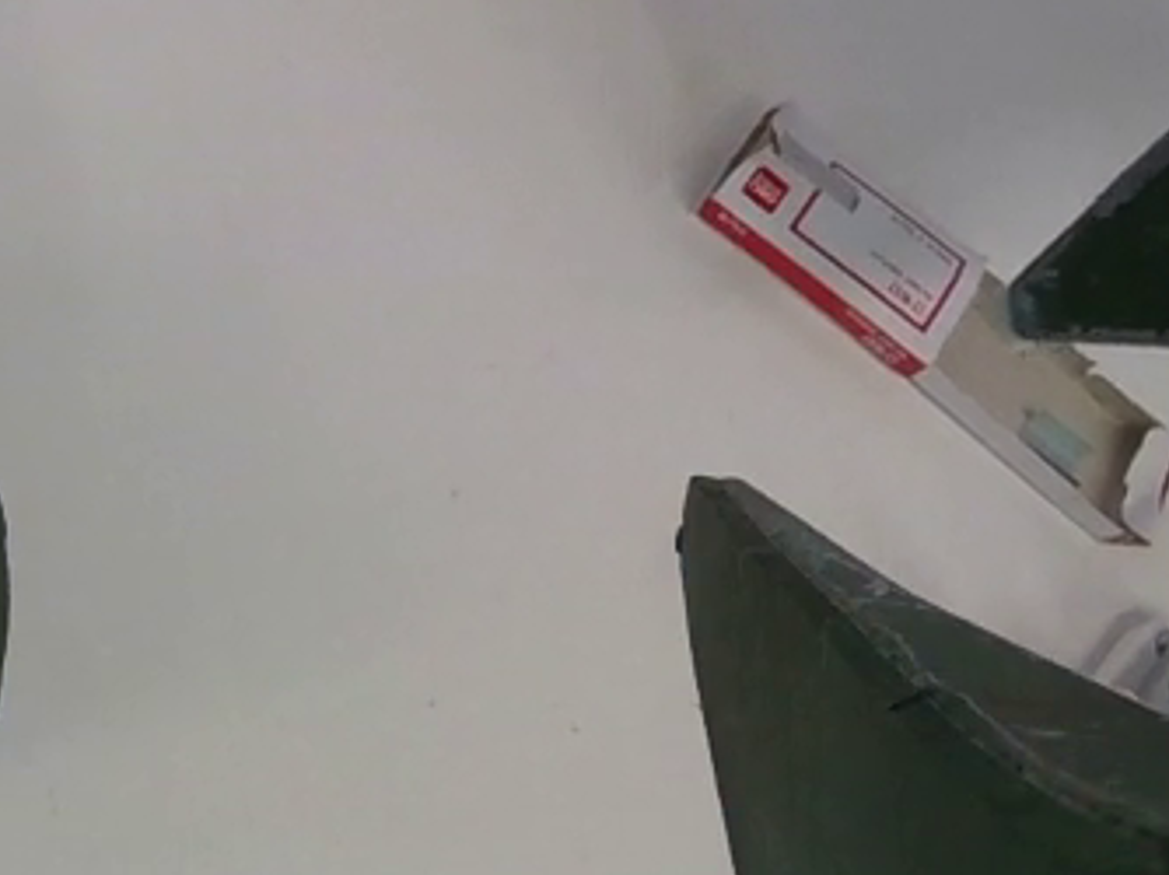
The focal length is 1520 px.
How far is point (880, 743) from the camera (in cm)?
9.4
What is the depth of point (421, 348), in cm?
33.8
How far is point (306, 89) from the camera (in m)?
0.36
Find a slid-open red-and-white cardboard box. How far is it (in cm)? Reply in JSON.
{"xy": [873, 264], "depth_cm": 37.3}
